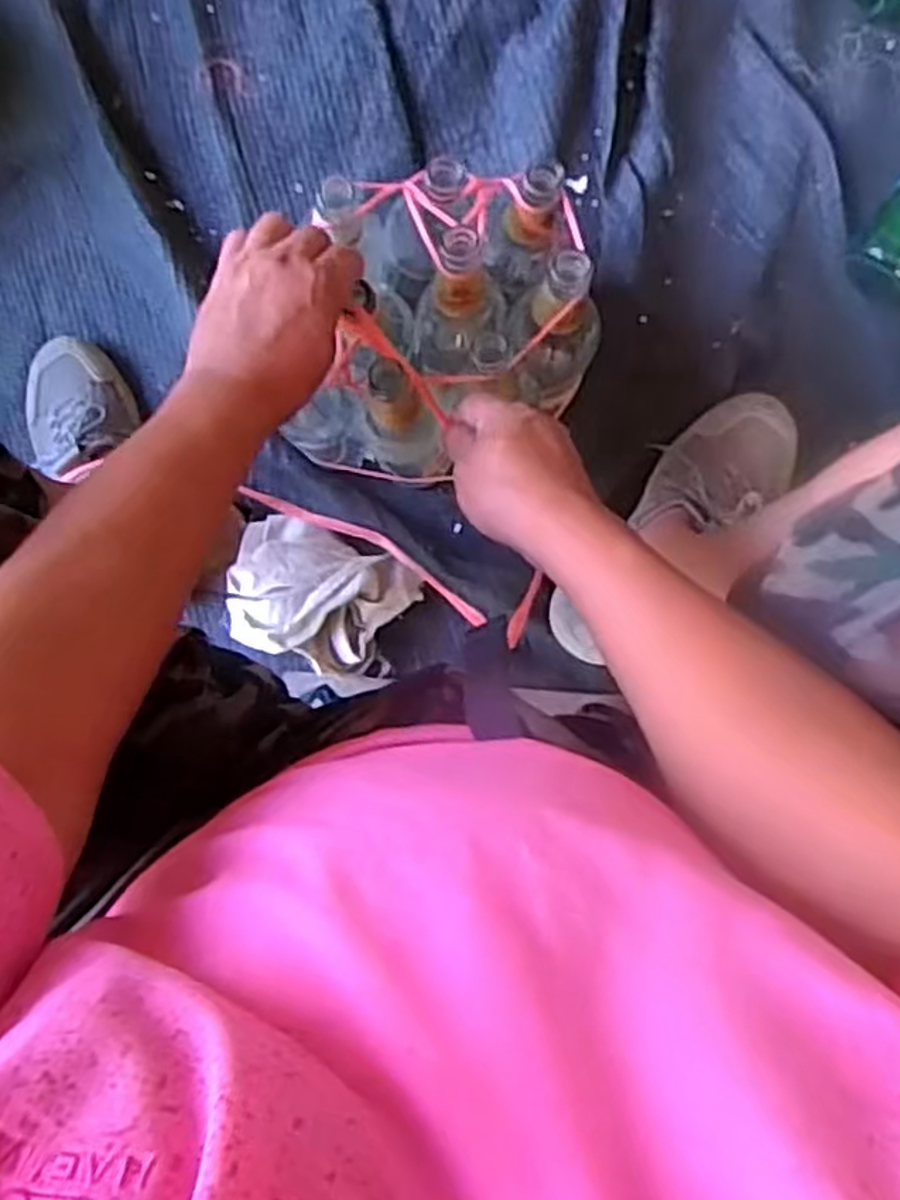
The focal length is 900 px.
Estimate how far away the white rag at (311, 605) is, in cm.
81.9
